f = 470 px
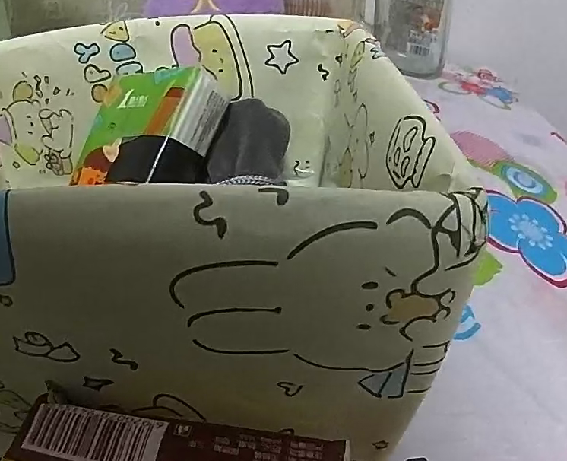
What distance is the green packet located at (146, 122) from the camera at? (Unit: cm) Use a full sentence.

The depth of the green packet located at (146, 122) is 15.8 centimeters.

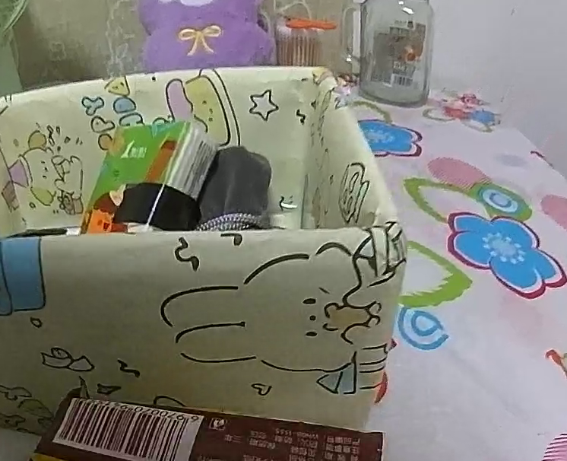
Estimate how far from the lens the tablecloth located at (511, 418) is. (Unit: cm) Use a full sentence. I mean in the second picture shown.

From the look of it, the tablecloth located at (511, 418) is 17.0 centimeters from the camera.

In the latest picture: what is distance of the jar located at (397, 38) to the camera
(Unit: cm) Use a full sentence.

From the look of it, the jar located at (397, 38) is 45.1 centimeters from the camera.

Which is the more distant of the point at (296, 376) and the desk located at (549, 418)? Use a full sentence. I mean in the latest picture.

Looking at the point at (296, 376) and the desk located at (549, 418), the one further back is the desk located at (549, 418).

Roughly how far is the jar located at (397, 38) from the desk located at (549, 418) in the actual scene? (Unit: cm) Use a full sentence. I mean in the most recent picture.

The 3D distance between the jar located at (397, 38) and the desk located at (549, 418) comes to 39.3 centimeters.

